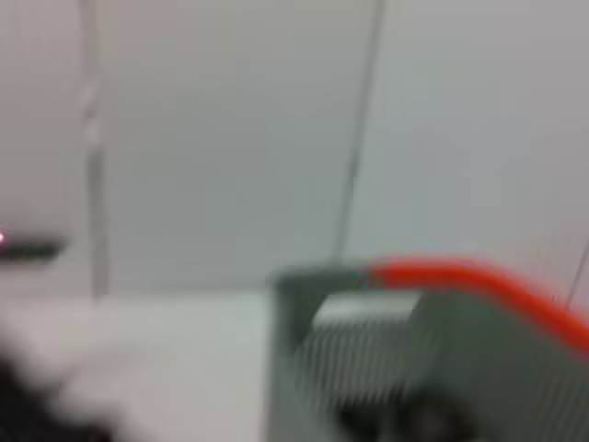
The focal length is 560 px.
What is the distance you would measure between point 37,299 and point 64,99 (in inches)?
10.41

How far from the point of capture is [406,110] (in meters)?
0.678

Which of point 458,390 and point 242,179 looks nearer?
point 458,390

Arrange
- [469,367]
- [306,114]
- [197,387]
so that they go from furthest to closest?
[306,114], [197,387], [469,367]

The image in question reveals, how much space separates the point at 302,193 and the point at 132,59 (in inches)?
11.40

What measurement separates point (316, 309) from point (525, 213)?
0.216 meters

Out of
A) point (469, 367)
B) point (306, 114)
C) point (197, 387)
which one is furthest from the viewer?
point (306, 114)

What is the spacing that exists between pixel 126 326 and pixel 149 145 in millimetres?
249

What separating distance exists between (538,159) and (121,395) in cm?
50.0

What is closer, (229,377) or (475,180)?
(475,180)

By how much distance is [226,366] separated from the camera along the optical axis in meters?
0.704

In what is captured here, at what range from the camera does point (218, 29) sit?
683mm

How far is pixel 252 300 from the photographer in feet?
2.777

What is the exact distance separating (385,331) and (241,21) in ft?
1.349

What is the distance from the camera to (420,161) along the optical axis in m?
0.662

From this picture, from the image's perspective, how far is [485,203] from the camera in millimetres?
571

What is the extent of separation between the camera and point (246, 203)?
0.781 m

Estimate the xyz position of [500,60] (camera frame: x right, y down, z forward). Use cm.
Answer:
(19.1, -15.6, 53.6)

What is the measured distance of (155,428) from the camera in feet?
1.923

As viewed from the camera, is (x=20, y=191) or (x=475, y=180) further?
(x=20, y=191)

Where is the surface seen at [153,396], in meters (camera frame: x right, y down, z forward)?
(-0.166, 0.195, 0.633)

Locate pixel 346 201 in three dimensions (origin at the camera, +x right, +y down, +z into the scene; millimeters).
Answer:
(69, -33, 825)

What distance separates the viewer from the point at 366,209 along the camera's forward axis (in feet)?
2.536
